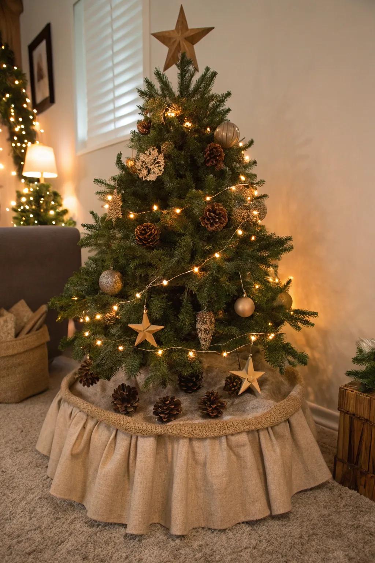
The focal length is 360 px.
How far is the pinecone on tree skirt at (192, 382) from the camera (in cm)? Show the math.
Edge pixels: (178, 382), (202, 382)
True size ≈ 8.5 cm
Size in the image = 202 - 178 = 24 px
Depth = focal length · true size / size in the image = 360 · 8.5 / 24 = 127.5 cm
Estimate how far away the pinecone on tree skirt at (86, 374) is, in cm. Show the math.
Edge pixels: (84, 360), (96, 384)
True size ≈ 9.1 cm
Size in the image = √((96 - 84)² + (384 - 360)²) = 27 px
Depth = focal length · true size / size in the image = 360 · 9.1 / 27 = 121.3 cm
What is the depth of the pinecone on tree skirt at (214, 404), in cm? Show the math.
Edge pixels: (212, 390), (212, 418)
True size ≈ 8.7 cm
Size in the image = 418 - 390 = 28 px
Depth = focal length · true size / size in the image = 360 · 8.7 / 28 = 111.9 cm
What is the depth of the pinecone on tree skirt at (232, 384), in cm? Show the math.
Edge pixels: (234, 375), (229, 395)
True size ≈ 7.1 cm
Size in the image = √((234 - 229)² + (395 - 375)²) = 21 px
Depth = focal length · true size / size in the image = 360 · 7.1 / 21 = 121.7 cm
